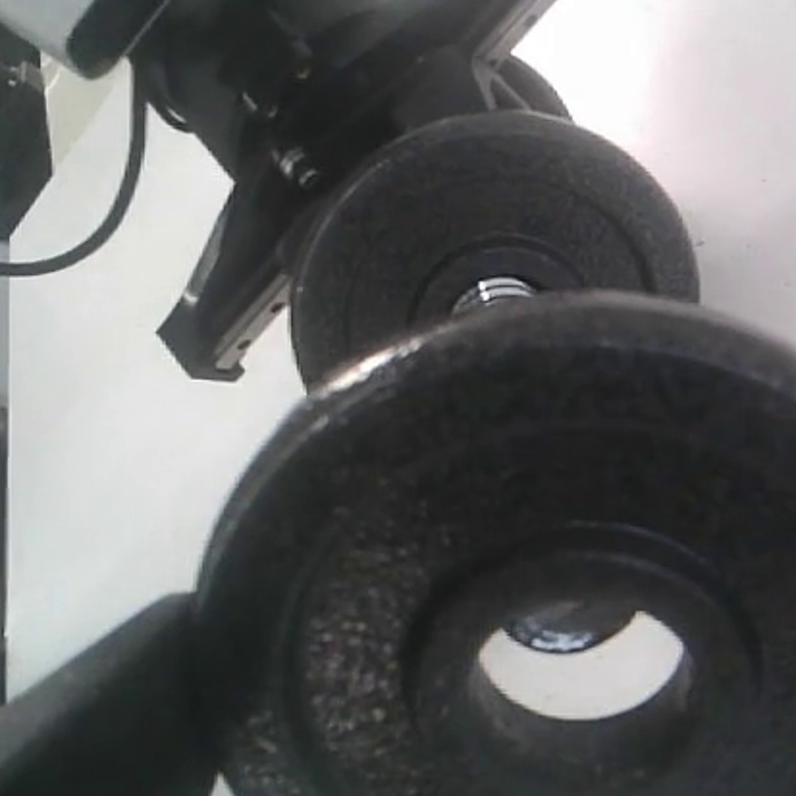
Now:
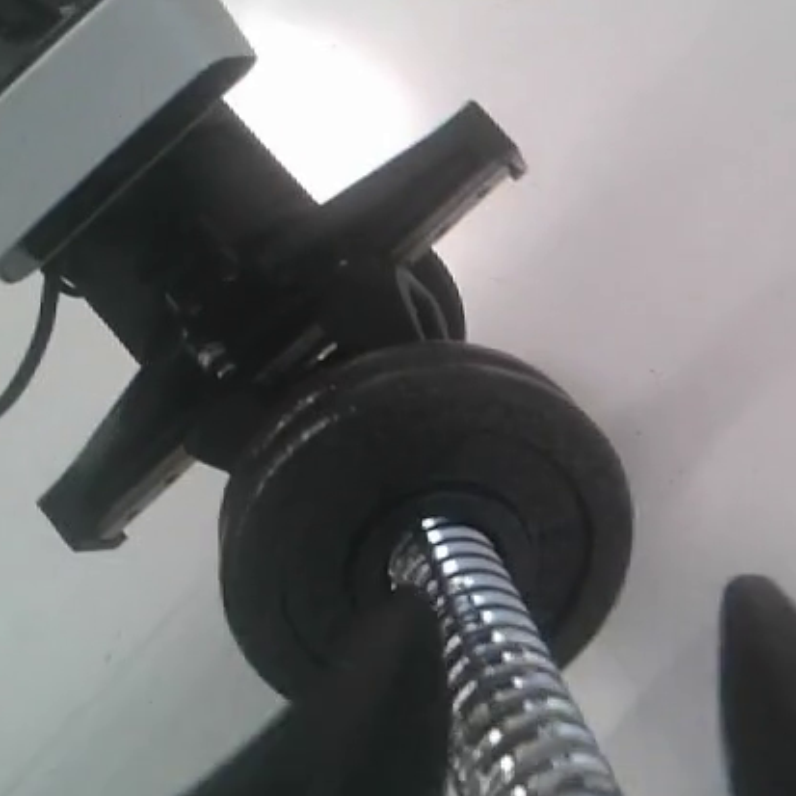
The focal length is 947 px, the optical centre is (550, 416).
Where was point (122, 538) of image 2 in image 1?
[239, 371]
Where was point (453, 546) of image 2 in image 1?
[498, 292]
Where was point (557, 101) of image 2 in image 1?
out of view
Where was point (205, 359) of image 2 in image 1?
[287, 166]
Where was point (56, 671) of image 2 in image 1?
[210, 526]
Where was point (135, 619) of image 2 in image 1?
hidden
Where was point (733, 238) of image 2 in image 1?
out of view
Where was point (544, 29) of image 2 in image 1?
out of view
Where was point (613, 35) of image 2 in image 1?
out of view
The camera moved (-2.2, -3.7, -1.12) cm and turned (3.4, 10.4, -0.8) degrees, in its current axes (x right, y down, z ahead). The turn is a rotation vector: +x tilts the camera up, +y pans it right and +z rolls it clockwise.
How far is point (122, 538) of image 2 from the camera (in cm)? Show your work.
In image 1: (239, 371)
Lens distortion: small
Without the rotation = (239, 371) rotated by (-3.4, -10.4, 0.8) degrees = (35, 420)
Parallax in y = 420 - 538 = -118 px
Pixels from centre = 420 - 416 = 4 px
Depth = (focal length * move down - pixels from centre * move ahead) / parallax = (947 * (-3.7) - 4 * (-1.12)) / (-118) = (-3503.9 - (-4.48)) / (-118) = -3499.42 / (-118) = 29.7 cm
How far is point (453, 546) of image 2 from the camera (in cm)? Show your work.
In image 1: (498, 292)
Lens distortion: small
Without the rotation = (498, 292) rotated by (-3.4, -10.4, 0.8) degrees = (324, 344)
Parallax in y = 344 - 546 = -202 px
Pixels from centre = 344 - 416 = -72 px
Depth = (focal length * move down - pixels from centre * move ahead) / parallax = (947 * (-3.7) - (-72) * (-1.12)) / (-202) = (-3503.9 - 80.64) / (-202) = -3584.54 / (-202) = 17.7 cm
